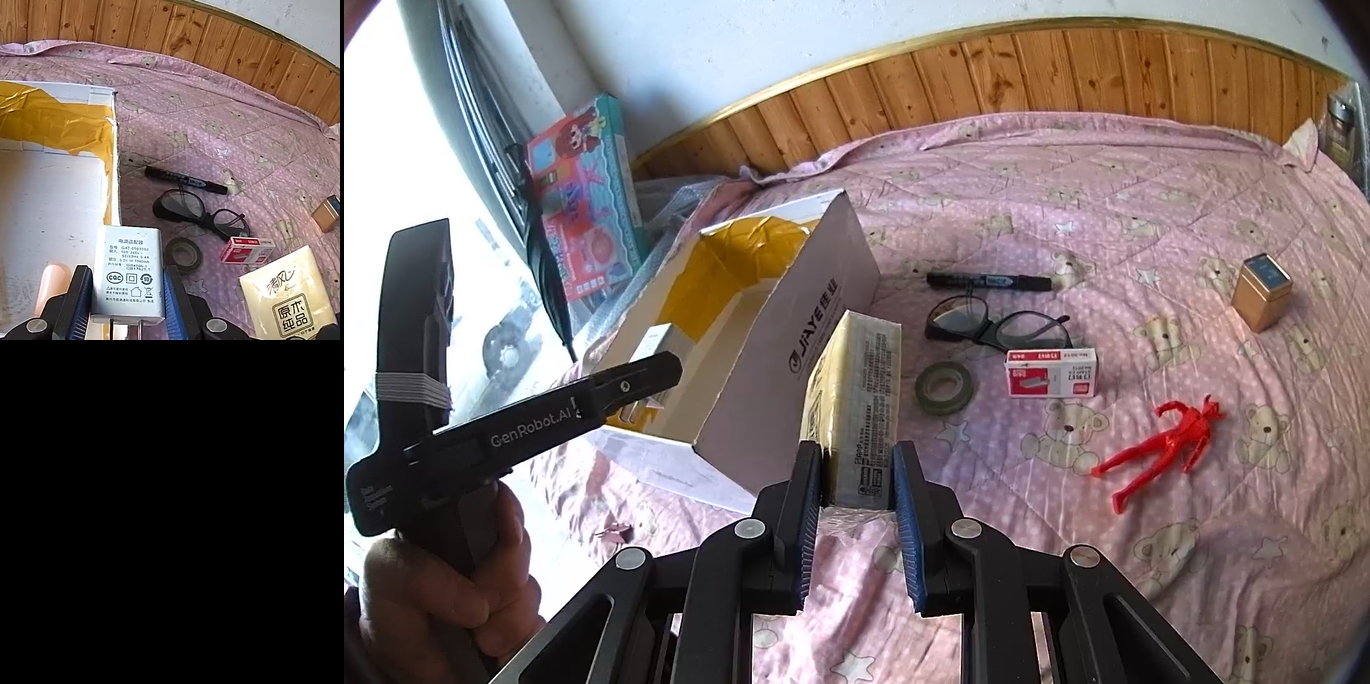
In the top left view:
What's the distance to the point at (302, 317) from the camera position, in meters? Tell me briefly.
Looks like 0.136 metres.
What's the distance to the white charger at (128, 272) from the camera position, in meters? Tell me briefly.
Looks like 0.106 metres.
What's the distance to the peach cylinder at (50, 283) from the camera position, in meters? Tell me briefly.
Looks like 0.212 metres.
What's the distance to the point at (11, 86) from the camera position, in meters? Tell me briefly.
Looks like 0.303 metres.
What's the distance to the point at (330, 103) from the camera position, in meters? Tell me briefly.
Looks like 0.814 metres.
